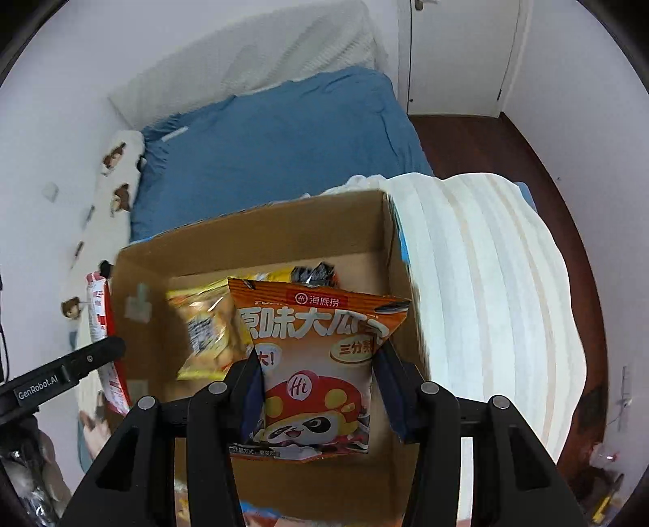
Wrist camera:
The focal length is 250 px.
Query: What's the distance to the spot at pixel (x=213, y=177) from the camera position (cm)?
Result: 86.2 centimetres
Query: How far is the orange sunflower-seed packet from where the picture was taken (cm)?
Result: 9.6 centimetres
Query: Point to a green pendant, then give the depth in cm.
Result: I'd need a view that shows the green pendant, and this one doesn't.
